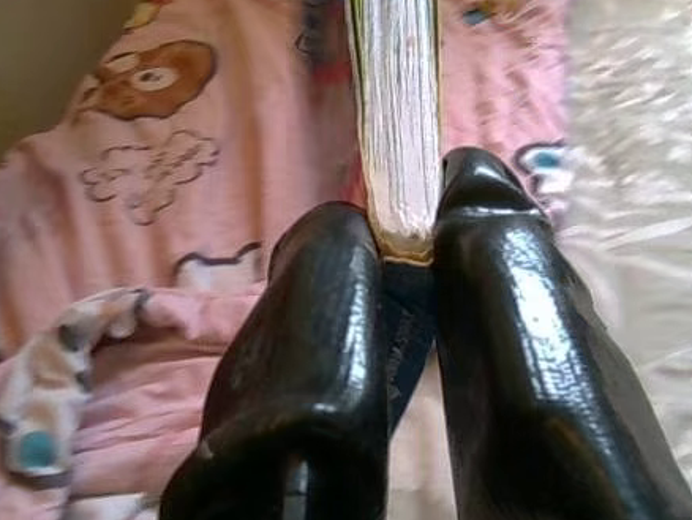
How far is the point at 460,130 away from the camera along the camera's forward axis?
69.9cm

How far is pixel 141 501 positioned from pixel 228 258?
0.772 ft

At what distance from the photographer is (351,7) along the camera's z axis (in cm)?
9.0

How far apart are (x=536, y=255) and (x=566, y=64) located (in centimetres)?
77.4

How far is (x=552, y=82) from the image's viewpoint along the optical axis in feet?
2.402

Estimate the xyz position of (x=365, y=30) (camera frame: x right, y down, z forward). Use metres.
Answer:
(0.003, -0.031, 0.088)

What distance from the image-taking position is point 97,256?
587 millimetres

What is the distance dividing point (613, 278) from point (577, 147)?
0.204 m

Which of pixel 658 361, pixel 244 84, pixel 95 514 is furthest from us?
pixel 244 84

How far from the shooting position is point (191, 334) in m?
0.483

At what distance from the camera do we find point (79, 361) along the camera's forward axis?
0.440m

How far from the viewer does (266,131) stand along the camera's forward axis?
699 mm

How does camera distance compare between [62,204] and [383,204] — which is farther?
[62,204]

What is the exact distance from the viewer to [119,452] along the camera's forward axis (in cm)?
41.3

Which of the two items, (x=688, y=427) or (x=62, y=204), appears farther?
(x=62, y=204)

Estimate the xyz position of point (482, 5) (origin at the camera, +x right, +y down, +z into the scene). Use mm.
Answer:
(194, -361, 902)

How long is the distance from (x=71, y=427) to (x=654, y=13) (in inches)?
36.29
